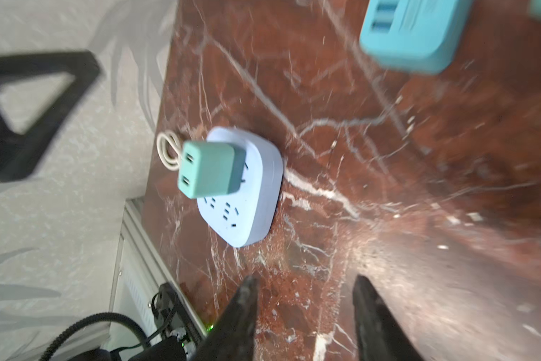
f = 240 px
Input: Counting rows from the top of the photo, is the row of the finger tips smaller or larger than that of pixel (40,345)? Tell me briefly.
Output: The row number is smaller for the finger tips.
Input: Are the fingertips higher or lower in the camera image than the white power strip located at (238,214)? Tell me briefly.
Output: The fingertips are lower in the camera image.
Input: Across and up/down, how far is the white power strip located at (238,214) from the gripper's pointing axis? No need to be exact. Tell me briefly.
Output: Go 0.06 m left and 0.06 m down.
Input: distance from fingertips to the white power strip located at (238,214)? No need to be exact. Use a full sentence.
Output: Measured from the fingertips, the white power strip located at (238,214) is 0.14 m away.
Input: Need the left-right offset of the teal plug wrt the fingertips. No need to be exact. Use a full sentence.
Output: The arm's lateral step to align the jaws with the teal plug is 0.07 m left.
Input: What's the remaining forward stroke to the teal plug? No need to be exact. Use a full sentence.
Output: Measured along the approach axis, the fingertips are short of the teal plug by 0.11 m.
